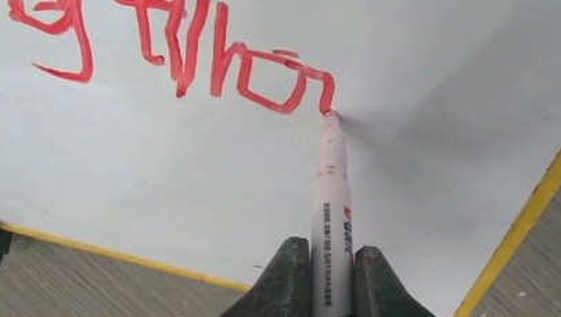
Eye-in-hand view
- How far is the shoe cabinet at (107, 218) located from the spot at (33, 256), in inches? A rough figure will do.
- I'd need a view that shows the shoe cabinet, and this one doesn't.
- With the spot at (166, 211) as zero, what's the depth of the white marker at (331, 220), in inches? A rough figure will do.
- about -5 inches
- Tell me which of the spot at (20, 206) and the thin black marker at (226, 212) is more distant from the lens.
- I can't see the thin black marker here.
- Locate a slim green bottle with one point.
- I don't see the slim green bottle anywhere in the frame.
